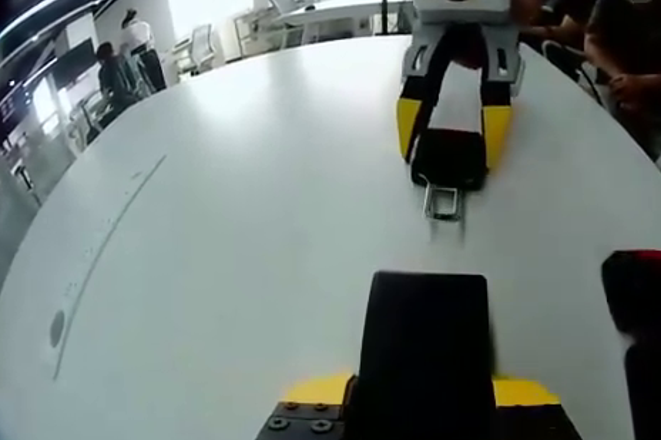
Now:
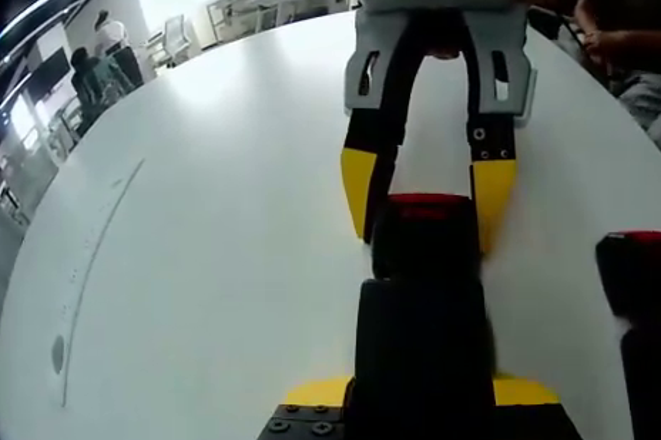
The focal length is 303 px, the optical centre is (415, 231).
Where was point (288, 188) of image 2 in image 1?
[308, 195]
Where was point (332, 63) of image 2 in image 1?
[353, 85]
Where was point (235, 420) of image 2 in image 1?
[235, 409]
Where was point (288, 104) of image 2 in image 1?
[311, 119]
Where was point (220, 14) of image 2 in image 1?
[246, 29]
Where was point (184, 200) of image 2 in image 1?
[204, 198]
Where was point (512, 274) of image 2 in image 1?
[518, 284]
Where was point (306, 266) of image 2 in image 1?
[321, 267]
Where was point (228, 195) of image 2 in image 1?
[249, 197]
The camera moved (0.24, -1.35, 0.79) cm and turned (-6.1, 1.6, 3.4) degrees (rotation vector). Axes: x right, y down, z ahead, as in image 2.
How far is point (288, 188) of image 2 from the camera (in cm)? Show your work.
Match in image 1: (308, 195)
Lens distortion: too large to triangulate
Depth: about 19.2 cm
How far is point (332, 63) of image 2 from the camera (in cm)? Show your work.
Match in image 1: (353, 85)
Lens distortion: too large to triangulate
Depth: about 32.2 cm
